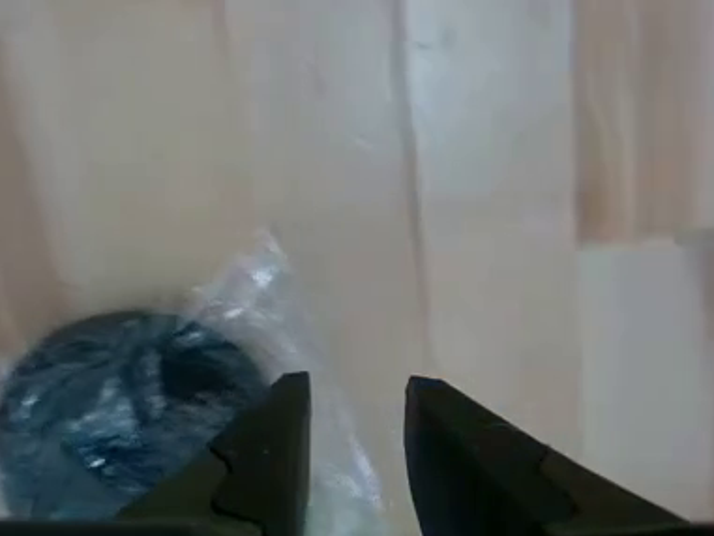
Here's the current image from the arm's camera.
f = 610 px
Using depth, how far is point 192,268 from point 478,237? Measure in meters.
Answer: distance from point 192,268 to point 478,237 is roughly 0.076 m
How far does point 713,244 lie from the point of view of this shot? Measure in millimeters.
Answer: From the viewpoint of this photo, point 713,244 is 183 mm away.
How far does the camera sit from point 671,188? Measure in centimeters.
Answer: The z-distance from the camera to point 671,188 is 17.7 cm.
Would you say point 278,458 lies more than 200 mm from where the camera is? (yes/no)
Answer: No.
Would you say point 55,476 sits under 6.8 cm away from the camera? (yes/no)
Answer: No.
